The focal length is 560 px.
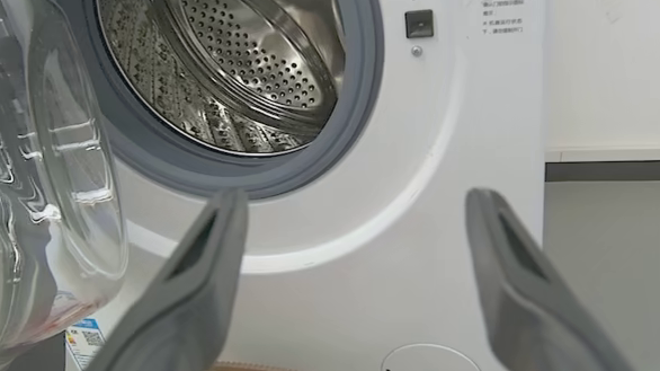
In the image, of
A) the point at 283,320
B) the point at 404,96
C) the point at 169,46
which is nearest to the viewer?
the point at 404,96

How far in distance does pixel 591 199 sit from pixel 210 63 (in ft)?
2.444

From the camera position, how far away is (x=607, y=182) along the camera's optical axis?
3.572 ft

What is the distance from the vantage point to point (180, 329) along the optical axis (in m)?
0.084

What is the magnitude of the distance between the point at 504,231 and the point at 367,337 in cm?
54.6

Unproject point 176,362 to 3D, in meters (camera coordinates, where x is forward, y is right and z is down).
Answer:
(0.081, -0.022, 0.025)

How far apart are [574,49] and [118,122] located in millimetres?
794

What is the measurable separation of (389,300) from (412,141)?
179 millimetres

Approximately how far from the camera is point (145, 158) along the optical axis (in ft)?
1.961

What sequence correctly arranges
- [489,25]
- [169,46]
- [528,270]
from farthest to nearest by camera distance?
[169,46], [489,25], [528,270]

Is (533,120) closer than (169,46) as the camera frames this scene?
Yes

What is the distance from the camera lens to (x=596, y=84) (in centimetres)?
101.1

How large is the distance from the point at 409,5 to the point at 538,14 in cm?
10.0

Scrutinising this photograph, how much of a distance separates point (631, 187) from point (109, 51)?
0.950m

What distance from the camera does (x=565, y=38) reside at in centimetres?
98.3

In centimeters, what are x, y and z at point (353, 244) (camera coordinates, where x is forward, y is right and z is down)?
(55.7, 2.2, 5.8)

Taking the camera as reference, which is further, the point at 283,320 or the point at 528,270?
the point at 283,320

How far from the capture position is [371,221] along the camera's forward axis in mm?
551

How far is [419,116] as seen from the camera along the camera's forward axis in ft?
1.593

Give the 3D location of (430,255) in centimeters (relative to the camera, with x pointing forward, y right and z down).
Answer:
(53.7, 9.7, 6.7)

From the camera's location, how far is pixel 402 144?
504mm

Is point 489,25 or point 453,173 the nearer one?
point 489,25

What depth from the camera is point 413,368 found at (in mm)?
625
